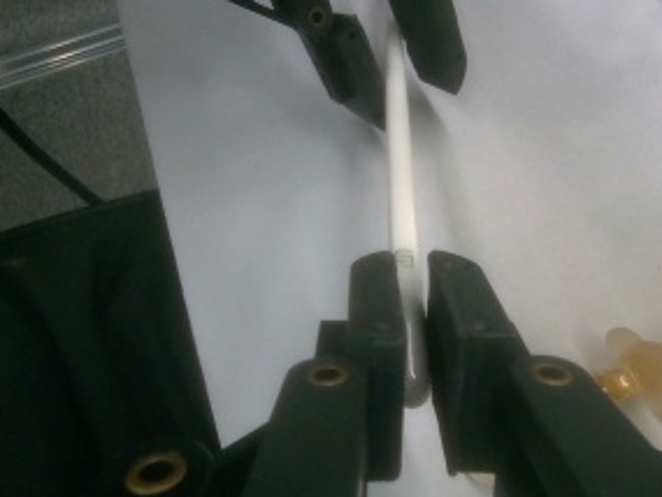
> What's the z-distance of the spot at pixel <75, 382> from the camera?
Somewhere near 20.3 centimeters.
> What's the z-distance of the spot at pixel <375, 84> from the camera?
Somewhere near 16.5 centimeters.
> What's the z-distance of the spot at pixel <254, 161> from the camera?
Somewhere near 18.6 centimeters.
